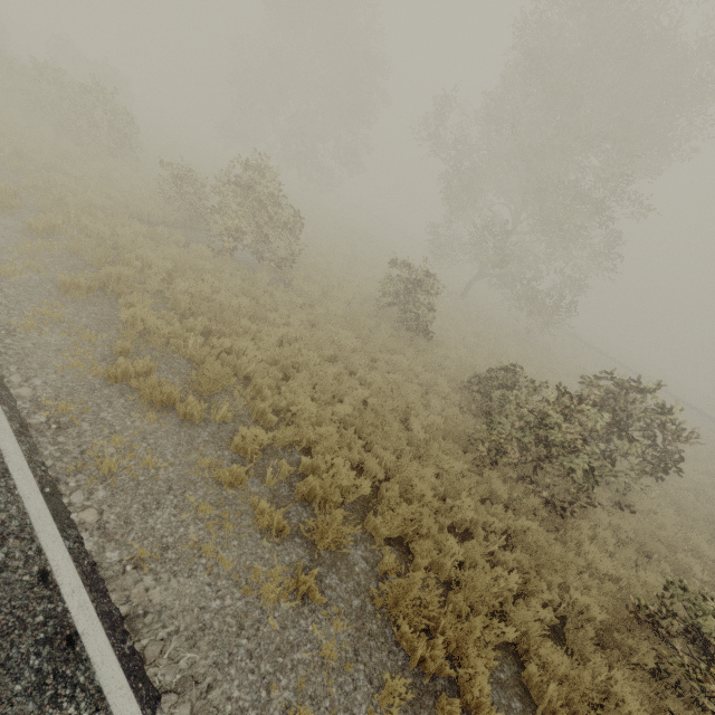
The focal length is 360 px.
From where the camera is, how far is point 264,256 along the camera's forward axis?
15055 mm

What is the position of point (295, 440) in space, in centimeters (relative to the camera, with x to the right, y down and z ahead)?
(-119, 160, 688)

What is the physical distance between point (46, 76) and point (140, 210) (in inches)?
415

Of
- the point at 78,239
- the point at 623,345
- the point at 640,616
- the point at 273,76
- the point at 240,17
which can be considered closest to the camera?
the point at 640,616

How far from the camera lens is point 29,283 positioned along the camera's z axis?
721 centimetres

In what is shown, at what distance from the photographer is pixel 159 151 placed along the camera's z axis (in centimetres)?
2294

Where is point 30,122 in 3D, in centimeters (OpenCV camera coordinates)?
(-1442, -1038, 1577)

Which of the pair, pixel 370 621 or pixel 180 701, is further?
pixel 370 621

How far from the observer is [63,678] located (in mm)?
2980

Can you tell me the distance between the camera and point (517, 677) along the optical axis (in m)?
5.01

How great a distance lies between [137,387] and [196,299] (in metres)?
4.37

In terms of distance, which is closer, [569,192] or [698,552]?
[698,552]

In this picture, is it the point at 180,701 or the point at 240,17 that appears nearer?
the point at 180,701

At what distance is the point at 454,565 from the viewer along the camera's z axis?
6.25m

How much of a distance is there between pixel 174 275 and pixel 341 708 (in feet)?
32.8

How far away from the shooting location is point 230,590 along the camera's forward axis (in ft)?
13.9

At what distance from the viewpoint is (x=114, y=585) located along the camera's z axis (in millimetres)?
3758

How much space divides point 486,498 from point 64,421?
8185 mm

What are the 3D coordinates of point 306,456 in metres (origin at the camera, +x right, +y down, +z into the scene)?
(-0.96, 1.86, 6.73)

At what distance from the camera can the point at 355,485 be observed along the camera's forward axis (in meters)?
6.38

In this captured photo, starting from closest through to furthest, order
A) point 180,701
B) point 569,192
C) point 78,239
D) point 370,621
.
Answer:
1. point 180,701
2. point 370,621
3. point 78,239
4. point 569,192
